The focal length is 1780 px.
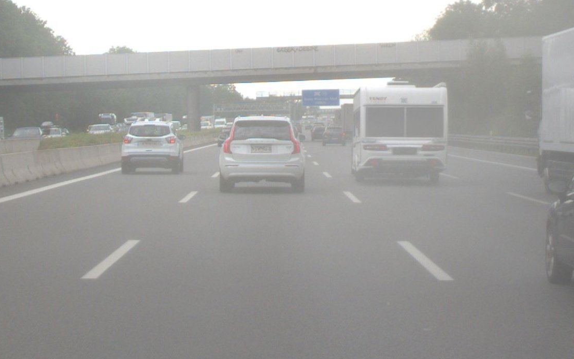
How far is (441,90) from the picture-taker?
44701mm

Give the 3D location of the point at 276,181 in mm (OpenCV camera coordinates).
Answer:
(-223, 48, 38423)

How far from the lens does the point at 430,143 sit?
44.3 metres

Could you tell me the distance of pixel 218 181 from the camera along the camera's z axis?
3849 cm

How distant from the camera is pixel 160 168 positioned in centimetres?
5418

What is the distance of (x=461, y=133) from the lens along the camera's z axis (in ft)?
146

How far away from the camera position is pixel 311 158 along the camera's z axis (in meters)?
38.5

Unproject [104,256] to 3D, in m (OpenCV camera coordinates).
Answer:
(-2.20, 0.92, 21.36)

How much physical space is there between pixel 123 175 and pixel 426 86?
46.2ft

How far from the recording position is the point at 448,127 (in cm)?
4457

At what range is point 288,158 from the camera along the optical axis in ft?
126

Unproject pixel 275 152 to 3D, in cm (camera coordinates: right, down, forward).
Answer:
(-24, -58, 3831)

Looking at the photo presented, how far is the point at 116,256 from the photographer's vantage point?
21.3 m
